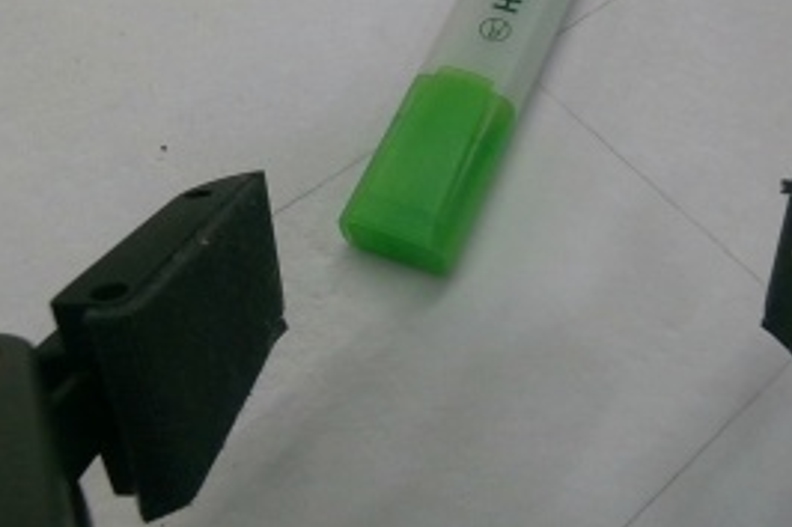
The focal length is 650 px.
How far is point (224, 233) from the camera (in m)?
0.085
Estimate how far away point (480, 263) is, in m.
0.134
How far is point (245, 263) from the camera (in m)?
0.091
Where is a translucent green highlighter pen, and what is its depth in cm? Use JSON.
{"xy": [409, 212], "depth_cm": 12.6}
